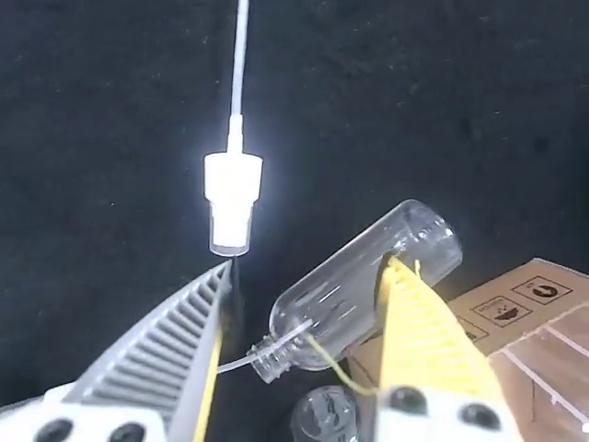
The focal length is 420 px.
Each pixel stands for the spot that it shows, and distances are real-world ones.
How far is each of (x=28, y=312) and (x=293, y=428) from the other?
0.15 m

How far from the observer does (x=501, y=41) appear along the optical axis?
23.5 centimetres

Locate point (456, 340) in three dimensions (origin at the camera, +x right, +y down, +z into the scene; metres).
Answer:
(0.039, 0.028, 0.096)

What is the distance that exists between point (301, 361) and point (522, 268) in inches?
6.82

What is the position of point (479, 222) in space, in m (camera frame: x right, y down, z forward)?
(0.120, 0.004, 0.259)

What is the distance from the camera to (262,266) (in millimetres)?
215

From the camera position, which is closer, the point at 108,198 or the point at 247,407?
the point at 108,198

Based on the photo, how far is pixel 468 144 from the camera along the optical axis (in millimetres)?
243

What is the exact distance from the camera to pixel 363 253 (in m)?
0.20

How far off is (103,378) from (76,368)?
13.3 cm

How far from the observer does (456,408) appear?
0.253 feet

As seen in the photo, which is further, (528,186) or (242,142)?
(528,186)

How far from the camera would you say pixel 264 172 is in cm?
20.5

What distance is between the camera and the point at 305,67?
0.20 m

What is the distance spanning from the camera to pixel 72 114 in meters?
0.17

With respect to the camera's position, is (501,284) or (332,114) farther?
(501,284)

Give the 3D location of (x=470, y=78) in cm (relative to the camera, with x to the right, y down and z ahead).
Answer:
(10.3, -7.7, 23.4)

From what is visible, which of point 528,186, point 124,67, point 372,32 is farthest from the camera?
point 528,186

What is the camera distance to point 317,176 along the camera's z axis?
0.706ft

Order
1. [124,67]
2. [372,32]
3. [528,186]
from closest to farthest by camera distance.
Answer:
[124,67] < [372,32] < [528,186]

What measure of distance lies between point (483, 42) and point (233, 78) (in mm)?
143

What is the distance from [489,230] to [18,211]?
25.4 cm

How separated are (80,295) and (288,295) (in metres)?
0.10
